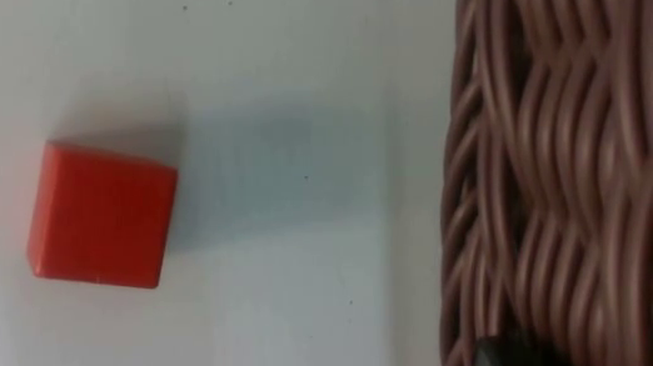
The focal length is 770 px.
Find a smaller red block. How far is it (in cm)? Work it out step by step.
Location: (99, 216)
Endpoints: (90, 282), (113, 153)
Size in the image = √((113 − 90)² + (282 − 153)²) = 131 px
Physical size ≈ 3.2 cm
Distance from the camera = focal length × physical size / size in the image = 770 × 3.2 / 131 = 18.8 cm
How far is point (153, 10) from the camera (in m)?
0.202
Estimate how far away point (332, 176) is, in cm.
22.7
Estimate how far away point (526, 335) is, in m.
0.140
